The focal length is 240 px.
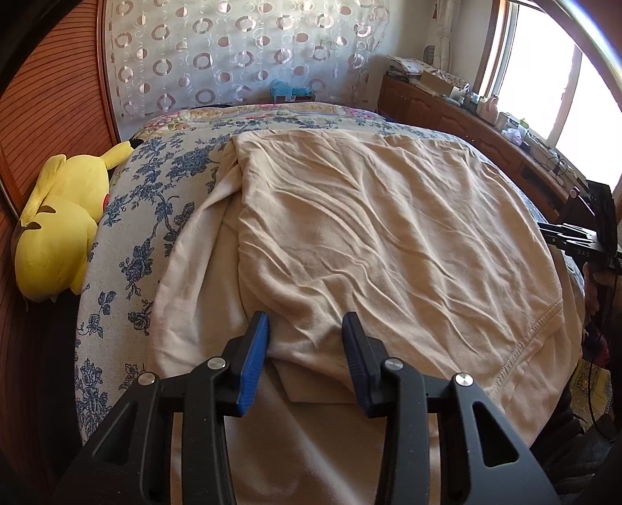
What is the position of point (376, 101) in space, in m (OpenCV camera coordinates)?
(0.651, -1.477, 1.785)

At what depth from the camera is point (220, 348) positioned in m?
0.11

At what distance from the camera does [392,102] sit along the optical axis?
65.06 inches

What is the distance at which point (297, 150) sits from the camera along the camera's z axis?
0.22m

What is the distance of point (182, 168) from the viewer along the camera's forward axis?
210 mm

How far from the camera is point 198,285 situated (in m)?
0.13

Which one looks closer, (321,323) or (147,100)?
(321,323)

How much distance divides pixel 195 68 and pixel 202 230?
1887 millimetres

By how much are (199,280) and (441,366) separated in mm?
145

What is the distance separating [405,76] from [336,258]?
2.15 meters

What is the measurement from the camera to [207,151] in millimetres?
234

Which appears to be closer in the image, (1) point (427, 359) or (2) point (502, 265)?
(1) point (427, 359)

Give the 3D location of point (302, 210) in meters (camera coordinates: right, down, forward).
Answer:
(-0.002, -0.035, 0.162)

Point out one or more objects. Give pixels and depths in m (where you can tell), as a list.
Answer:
- yellow plush toy [62,225]
- flowered bed cover [156,202]: 0.177 m
- wooden cabinet [464,115]: 1.082 m
- large beige garment [369,233]: 0.162 m

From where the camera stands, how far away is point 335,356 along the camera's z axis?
104 millimetres

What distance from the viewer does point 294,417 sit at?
0.09m

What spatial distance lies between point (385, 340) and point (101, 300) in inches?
7.04
